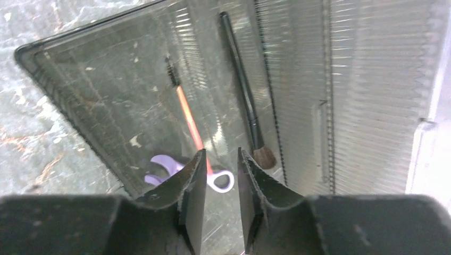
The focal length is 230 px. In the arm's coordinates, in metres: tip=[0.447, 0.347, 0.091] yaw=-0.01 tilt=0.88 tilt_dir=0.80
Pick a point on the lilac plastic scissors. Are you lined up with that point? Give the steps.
Lilac plastic scissors: pixel (173, 166)
Going straight down, the gripper lands at: (169, 128)
Offset right in the picture ≈ -0.003 m
Offset up in the picture ≈ -0.033 m
Picture right, in the arm's axes = (cos(yaw), sin(yaw)) = (cos(-0.01), sin(-0.01)) = (1.000, -0.010)
Picture up, in the arm's axes = (-sin(yaw), cos(yaw)) = (0.010, 1.000)
Move = offset right × picture right + offset up × picture up = -0.003 × (1.000, -0.010) + (-0.033) × (0.010, 1.000) = (-0.003, -0.033) m
Goal = tip + move = (0.447, 0.347) + (-0.003, -0.033) = (0.444, 0.314) m
Length of the move = √((-0.003)² + (-0.033)²) = 0.033 m
Lined up (within 0.02 m)? 0.033 ≥ 0.02, so no
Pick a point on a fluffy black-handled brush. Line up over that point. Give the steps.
Fluffy black-handled brush: pixel (264, 155)
Going straight down, the gripper lands at: (169, 128)
Offset right in the picture ≈ 0.102 m
Offset up in the picture ≈ -0.047 m
Picture right, in the arm's axes = (cos(yaw), sin(yaw)) = (cos(-0.01), sin(-0.01)) = (1.000, -0.010)
Picture up, in the arm's axes = (-sin(yaw), cos(yaw)) = (0.010, 1.000)
Move = offset right × picture right + offset up × picture up = 0.102 × (1.000, -0.010) + (-0.047) × (0.010, 1.000) = (0.102, -0.048) m
Goal = tip + move = (0.447, 0.347) + (0.102, -0.048) = (0.549, 0.299) m
Length of the move = √(0.102² + (-0.048)²) = 0.113 m
Lined up to begin with (within 0.02 m)? 0.113 ≥ 0.02, so no
